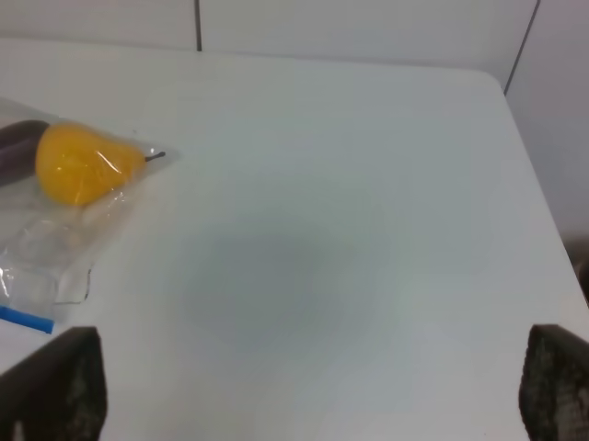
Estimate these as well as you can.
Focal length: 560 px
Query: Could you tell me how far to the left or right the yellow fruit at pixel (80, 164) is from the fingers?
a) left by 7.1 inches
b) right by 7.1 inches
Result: a
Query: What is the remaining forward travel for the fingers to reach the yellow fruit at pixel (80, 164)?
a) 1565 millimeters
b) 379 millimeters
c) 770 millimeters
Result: b
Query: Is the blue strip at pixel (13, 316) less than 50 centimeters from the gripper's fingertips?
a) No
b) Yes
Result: b
